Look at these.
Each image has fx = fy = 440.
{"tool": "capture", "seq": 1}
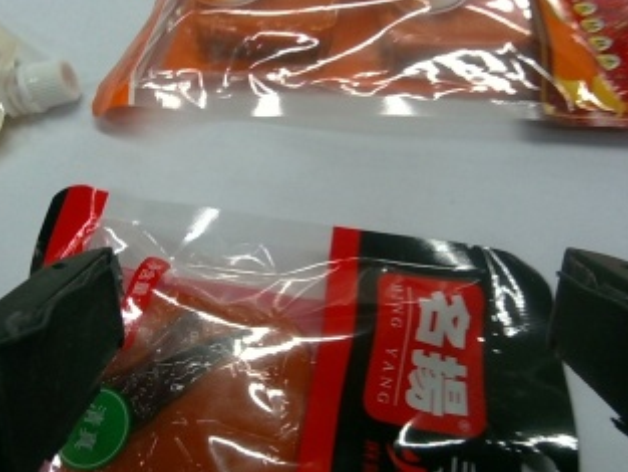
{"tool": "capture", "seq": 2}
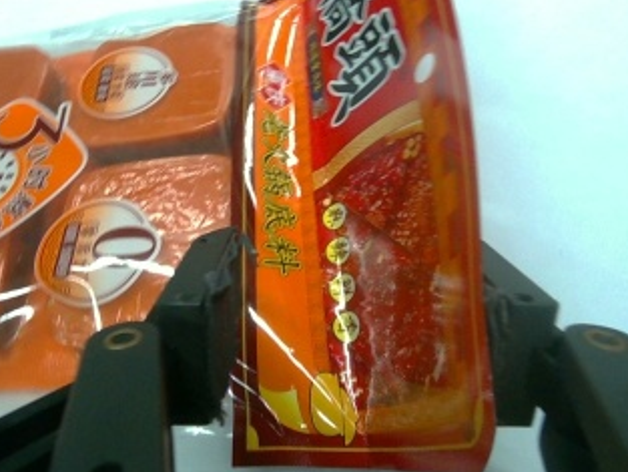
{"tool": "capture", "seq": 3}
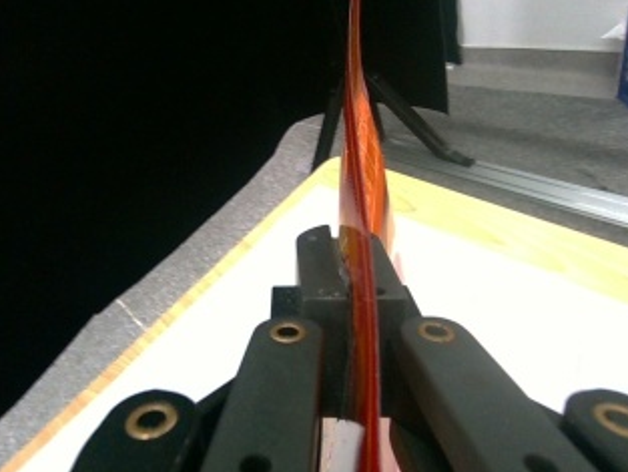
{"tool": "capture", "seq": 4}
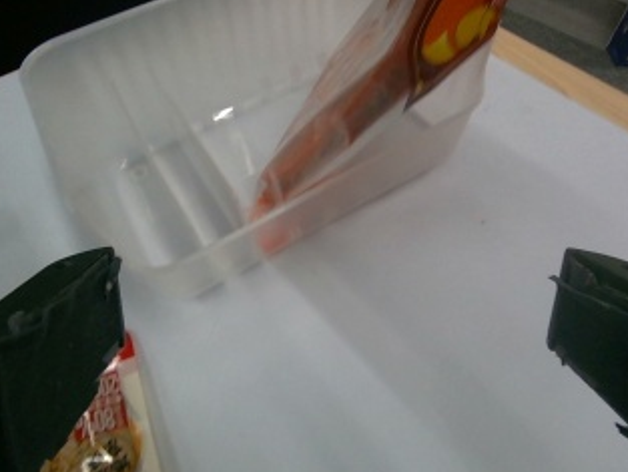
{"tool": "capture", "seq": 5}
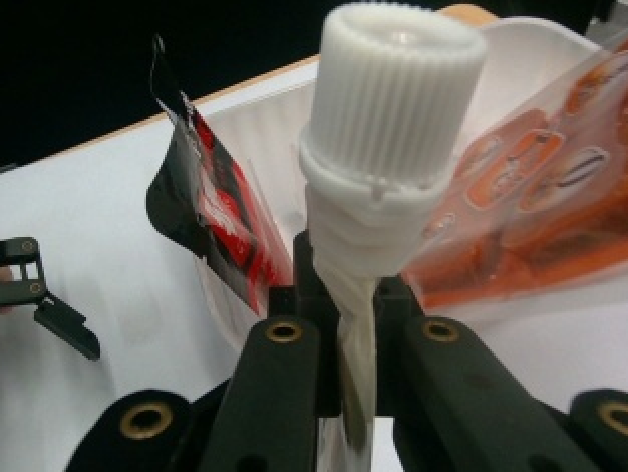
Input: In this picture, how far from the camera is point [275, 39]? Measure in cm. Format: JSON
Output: {"value_cm": 123.3}
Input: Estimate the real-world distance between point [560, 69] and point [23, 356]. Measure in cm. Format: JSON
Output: {"value_cm": 37.6}
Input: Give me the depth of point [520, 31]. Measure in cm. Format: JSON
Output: {"value_cm": 27.4}
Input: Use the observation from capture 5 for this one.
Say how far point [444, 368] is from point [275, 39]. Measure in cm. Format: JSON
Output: {"value_cm": 131.0}
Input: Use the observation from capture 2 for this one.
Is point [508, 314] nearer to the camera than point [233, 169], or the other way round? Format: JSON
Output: {"value": "point [508, 314]"}
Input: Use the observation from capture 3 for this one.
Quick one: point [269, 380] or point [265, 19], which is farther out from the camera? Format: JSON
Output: {"value": "point [265, 19]"}
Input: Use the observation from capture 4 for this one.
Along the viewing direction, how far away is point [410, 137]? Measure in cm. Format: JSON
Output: {"value_cm": 24.1}
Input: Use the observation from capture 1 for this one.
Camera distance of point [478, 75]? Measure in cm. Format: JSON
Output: {"value_cm": 17.6}
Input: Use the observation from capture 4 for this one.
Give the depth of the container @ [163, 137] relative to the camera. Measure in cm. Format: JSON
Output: {"value_cm": 30.8}
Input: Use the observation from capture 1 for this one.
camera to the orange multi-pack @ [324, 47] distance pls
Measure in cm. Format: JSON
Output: {"value_cm": 18.1}
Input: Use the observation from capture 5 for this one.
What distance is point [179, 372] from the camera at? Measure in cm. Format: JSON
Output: {"value_cm": 24.6}
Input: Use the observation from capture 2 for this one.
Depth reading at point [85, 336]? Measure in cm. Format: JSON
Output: {"value_cm": 12.5}
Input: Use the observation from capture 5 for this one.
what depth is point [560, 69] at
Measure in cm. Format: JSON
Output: {"value_cm": 27.0}
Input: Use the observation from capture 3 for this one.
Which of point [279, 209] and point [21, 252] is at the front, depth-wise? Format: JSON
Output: {"value": "point [279, 209]"}
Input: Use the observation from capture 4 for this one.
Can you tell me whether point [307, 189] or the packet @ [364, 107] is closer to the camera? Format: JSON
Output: {"value": "packet @ [364, 107]"}
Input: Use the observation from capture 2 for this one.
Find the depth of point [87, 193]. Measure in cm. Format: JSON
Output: {"value_cm": 14.0}
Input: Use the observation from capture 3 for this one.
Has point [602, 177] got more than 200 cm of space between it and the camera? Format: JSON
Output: {"value": false}
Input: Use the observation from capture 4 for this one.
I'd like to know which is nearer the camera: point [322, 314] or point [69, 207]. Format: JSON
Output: {"value": "point [322, 314]"}
